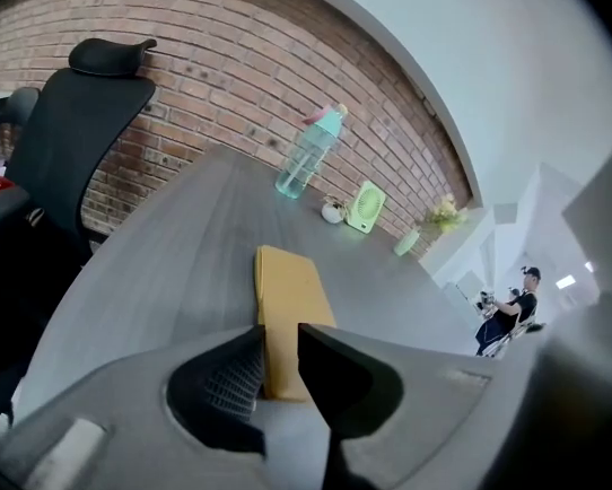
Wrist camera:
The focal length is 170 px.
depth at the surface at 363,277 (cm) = 34
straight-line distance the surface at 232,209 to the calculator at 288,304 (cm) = 18
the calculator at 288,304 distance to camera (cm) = 15
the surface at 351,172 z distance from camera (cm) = 78
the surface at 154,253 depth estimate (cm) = 12
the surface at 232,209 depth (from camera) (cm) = 25
